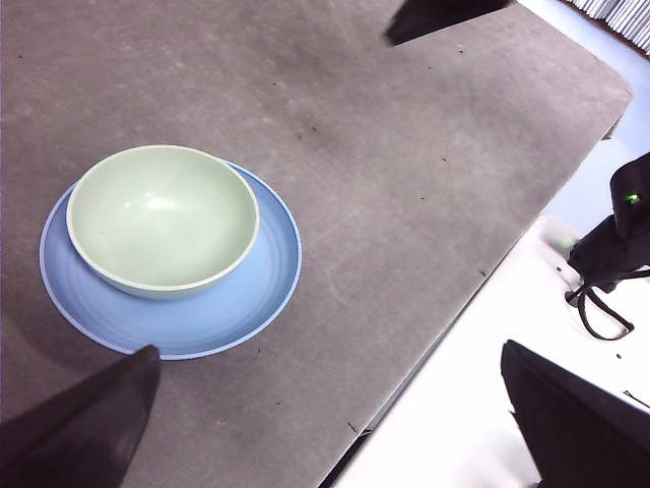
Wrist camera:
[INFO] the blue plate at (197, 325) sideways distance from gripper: left by 0.108 m
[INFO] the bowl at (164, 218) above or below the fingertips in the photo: above
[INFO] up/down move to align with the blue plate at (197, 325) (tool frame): down by 0.117 m
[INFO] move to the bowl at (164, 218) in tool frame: left by 0.147 m, down by 0.047 m, forward by 0.277 m
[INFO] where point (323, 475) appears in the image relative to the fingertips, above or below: below
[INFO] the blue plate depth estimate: 0.365 m
